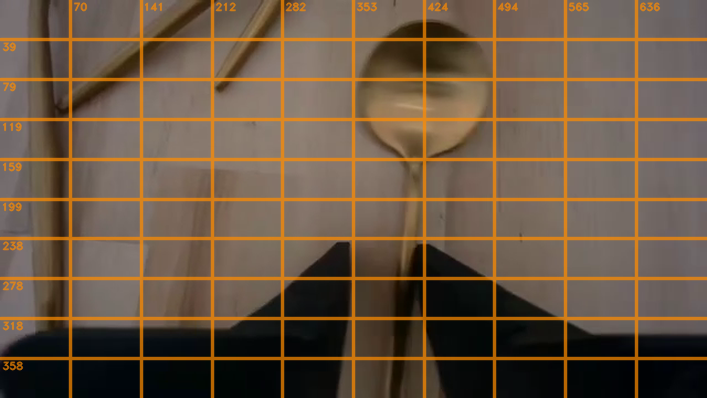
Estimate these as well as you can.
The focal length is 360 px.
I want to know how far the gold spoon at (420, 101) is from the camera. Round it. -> 10 cm.
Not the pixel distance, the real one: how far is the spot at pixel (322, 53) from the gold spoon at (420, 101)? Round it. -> 3 cm.
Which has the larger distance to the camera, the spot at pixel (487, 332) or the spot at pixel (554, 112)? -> The spot at pixel (554, 112).
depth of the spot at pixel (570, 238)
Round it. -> 11 cm.
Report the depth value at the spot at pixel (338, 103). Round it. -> 11 cm.
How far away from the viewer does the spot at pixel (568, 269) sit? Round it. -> 10 cm.
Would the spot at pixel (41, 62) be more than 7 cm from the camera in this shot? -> Yes.
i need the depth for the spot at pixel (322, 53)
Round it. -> 11 cm.
